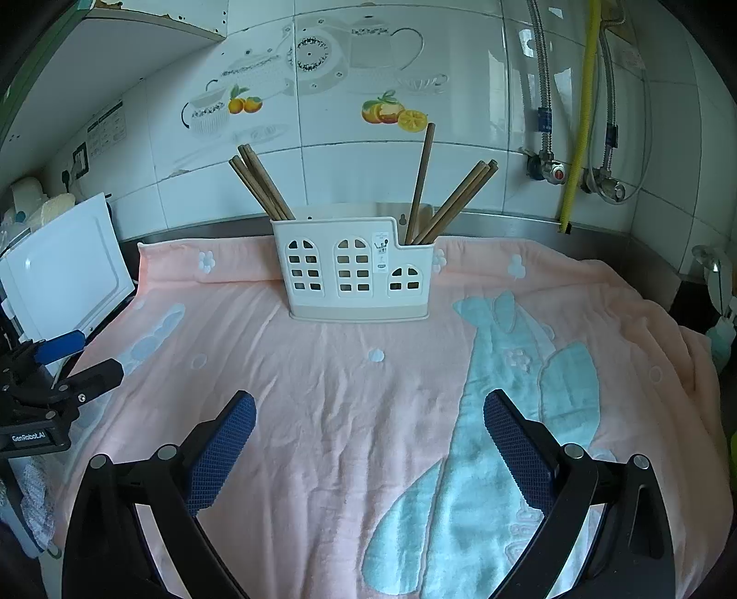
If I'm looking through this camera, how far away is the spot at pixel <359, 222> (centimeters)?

29.8 centimeters

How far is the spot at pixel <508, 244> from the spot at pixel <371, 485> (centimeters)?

40.7 centimeters

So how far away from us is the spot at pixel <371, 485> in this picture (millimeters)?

199 millimeters

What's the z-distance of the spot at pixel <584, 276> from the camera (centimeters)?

39.0 centimeters

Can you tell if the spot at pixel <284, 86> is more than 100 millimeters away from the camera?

Yes

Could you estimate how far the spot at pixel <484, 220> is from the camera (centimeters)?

40.9 centimeters

